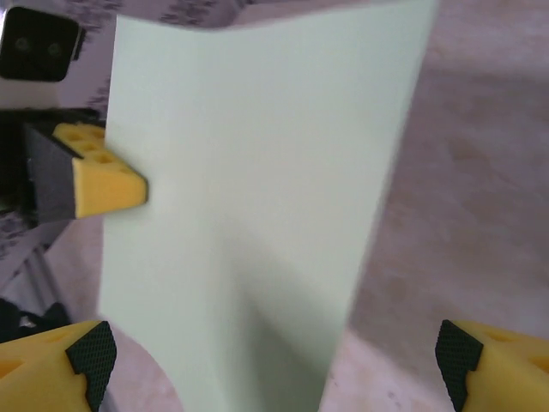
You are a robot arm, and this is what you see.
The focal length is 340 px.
Q: What distance separates the spot at [99, 208] from the camera, in cm? Reply in plain English.
A: Along the camera's viewing axis, the spot at [99, 208] is 18.8 cm out.
Q: What distance separates the sheet at [257, 189] from the camera, in cm? Reply in plain English.
A: Along the camera's viewing axis, the sheet at [257, 189] is 14.7 cm out.
Q: What distance separates the spot at [498, 131] from the camera, in cm? Reply in plain English.
A: Along the camera's viewing axis, the spot at [498, 131] is 33.5 cm out.
